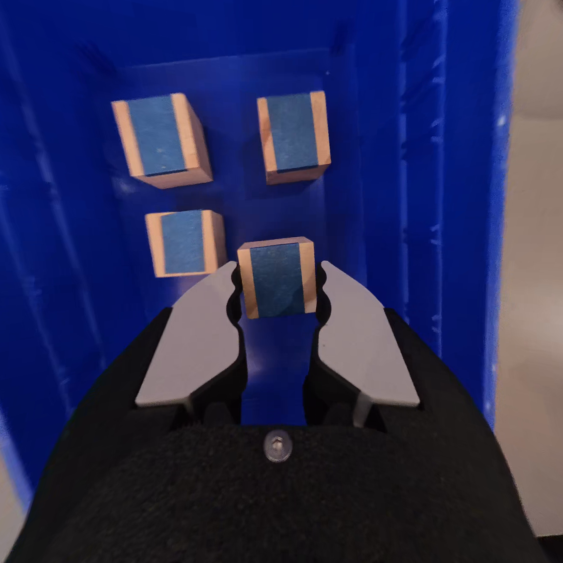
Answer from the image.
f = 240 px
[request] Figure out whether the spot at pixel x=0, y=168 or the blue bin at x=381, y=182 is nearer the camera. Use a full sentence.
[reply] Between the blue bin at x=381, y=182 and the spot at pixel x=0, y=168, the lens is nearest to the spot at pixel x=0, y=168.
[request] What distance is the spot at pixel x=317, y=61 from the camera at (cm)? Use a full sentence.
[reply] The camera sees the spot at pixel x=317, y=61 at a depth of 16.3 cm.
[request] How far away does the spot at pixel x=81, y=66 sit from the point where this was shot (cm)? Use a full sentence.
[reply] The camera sees the spot at pixel x=81, y=66 at a depth of 15.1 cm.
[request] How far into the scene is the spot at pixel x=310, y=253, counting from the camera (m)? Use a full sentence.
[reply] Measured from the camera, the spot at pixel x=310, y=253 is 0.124 m away.
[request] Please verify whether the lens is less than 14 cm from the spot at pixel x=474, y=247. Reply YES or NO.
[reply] YES.
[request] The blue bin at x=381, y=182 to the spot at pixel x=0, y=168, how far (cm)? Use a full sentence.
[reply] The Euclidean distance from the blue bin at x=381, y=182 to the spot at pixel x=0, y=168 measures 19.5 cm.
